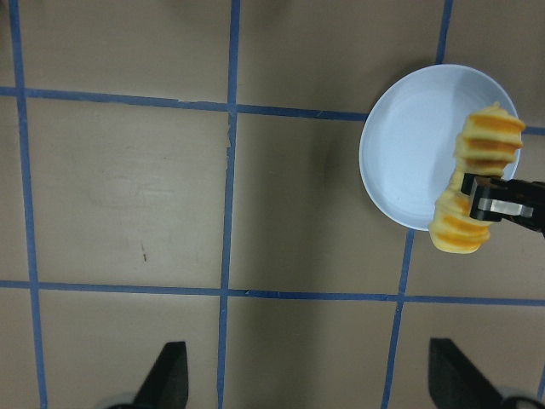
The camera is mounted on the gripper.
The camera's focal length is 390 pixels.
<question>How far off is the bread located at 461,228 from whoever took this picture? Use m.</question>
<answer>Depth: 0.357m.</answer>
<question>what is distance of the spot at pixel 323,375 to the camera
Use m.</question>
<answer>0.567m.</answer>
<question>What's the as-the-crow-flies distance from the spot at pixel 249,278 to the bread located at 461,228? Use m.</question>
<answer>That's roughly 0.272m.</answer>
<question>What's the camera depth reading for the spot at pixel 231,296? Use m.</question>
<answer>It's roughly 0.527m from the lens.</answer>
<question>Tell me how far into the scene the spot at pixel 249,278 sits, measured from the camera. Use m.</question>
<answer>Looks like 0.523m.</answer>
